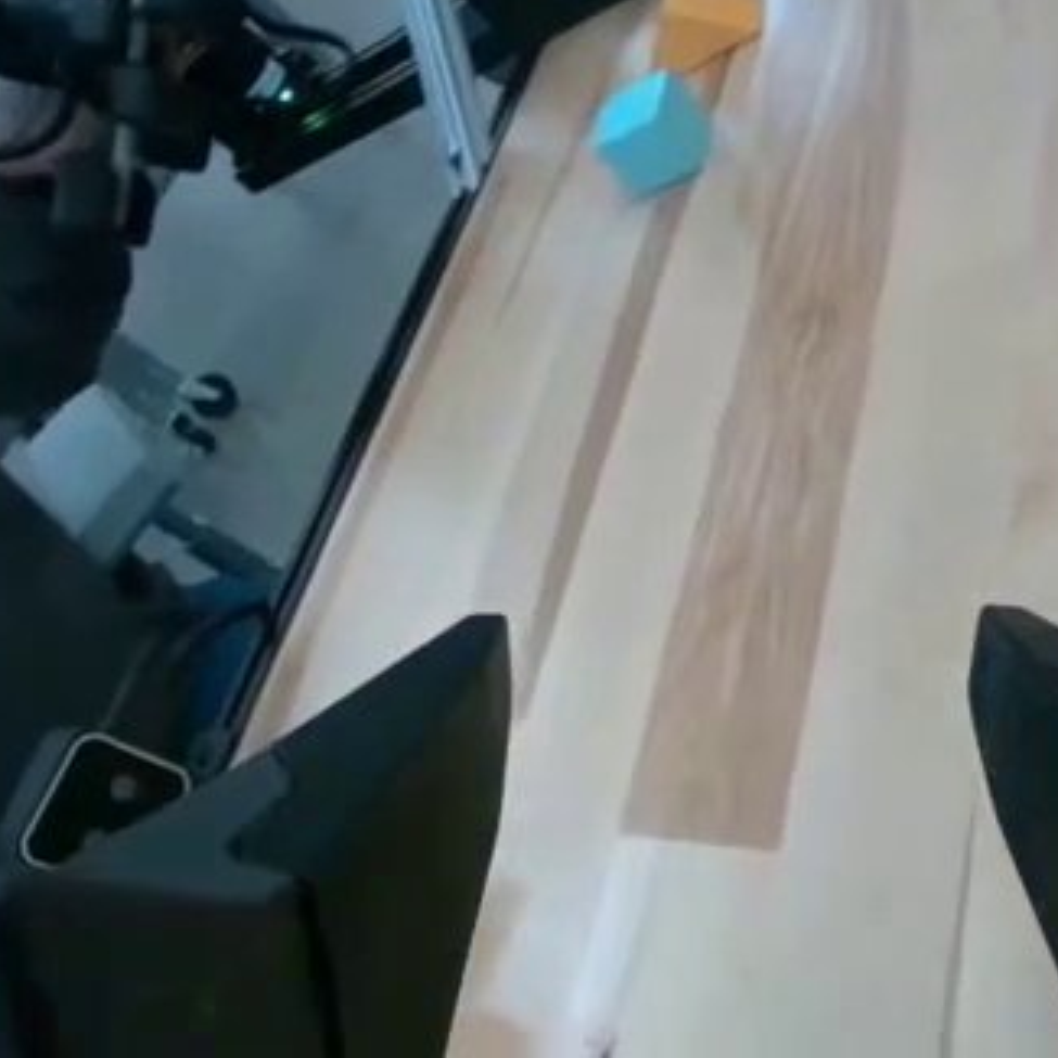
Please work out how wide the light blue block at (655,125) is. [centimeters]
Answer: 4.1
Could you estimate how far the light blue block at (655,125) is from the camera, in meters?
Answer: 0.389
